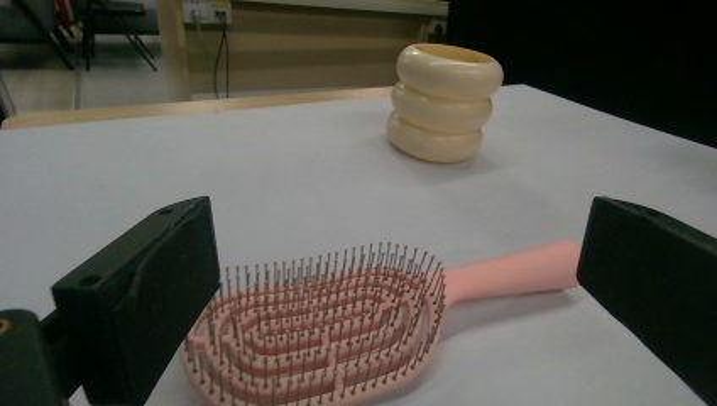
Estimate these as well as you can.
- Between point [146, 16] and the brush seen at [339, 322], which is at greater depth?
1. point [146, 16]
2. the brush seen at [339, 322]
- 1.
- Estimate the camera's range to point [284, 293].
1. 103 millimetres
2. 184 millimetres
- 2.
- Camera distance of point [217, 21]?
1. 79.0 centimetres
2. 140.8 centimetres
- 2.
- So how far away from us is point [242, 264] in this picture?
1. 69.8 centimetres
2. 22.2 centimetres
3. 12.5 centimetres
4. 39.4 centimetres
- 2.
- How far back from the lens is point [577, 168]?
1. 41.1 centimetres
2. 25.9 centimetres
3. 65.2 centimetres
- 1.
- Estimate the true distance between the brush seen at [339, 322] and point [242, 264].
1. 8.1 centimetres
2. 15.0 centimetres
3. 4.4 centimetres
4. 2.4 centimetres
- 1.
